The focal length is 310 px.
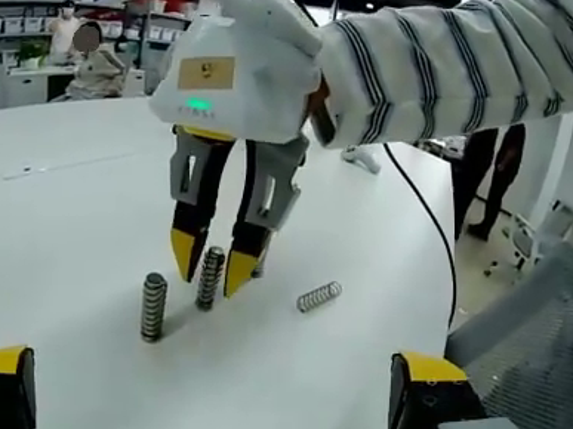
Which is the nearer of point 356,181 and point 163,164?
point 163,164

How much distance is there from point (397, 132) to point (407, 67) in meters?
0.05

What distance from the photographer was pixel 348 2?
188.75 inches

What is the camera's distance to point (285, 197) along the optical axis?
19.8cm

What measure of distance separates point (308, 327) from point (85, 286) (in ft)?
0.65

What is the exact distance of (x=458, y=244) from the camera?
2863mm

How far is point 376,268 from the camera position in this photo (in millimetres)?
388

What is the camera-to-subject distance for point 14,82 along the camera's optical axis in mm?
1693

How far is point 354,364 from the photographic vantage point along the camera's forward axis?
0.777 feet

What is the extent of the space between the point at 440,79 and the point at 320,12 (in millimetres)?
6344

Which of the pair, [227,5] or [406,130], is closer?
[227,5]

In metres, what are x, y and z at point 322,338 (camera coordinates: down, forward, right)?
(0.106, 0.257, 0.034)

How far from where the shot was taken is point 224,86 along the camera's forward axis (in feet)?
0.39

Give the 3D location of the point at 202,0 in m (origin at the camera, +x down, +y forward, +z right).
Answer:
(-4.593, 5.377, -1.563)

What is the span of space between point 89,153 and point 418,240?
0.60m

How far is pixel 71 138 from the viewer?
1.736ft

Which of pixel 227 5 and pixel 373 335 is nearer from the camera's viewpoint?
pixel 227 5

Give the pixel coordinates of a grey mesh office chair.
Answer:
(542, 333)
